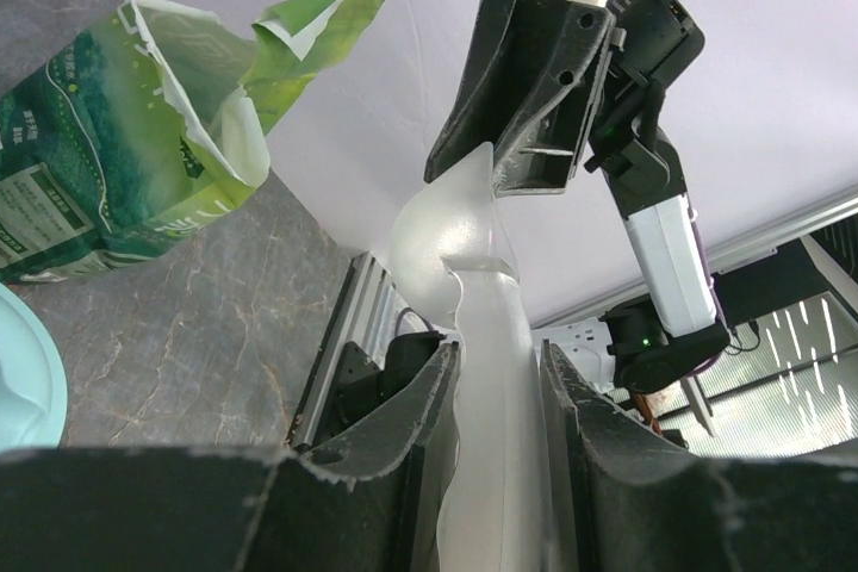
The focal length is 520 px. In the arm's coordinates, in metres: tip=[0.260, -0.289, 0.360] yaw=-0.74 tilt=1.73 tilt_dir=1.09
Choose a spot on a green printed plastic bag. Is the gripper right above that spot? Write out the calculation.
Green printed plastic bag: pixel (132, 125)
Going straight down, the gripper lands at: (501, 351)
Error right in the image ~ -0.126 m
Error up in the image ~ 0.199 m
Image right, in the arm's axes = (cos(yaw), sin(yaw)) = (cos(-0.74), sin(-0.74)) = (0.738, -0.674)
Image up, in the arm's axes = (-sin(yaw), cos(yaw)) = (0.674, 0.738)
Move = error right * image right + error up * image up = -0.126 * (0.738, -0.674) + 0.199 * (0.674, 0.738) = (0.041, 0.232) m
Goal = tip + move = (0.260, -0.289) + (0.041, 0.232) = (0.301, -0.057) m
Length of the move = sqrt(0.041**2 + 0.232**2) = 0.236 m
Lined up (within 0.02 m)? 0.236 >= 0.02, so no
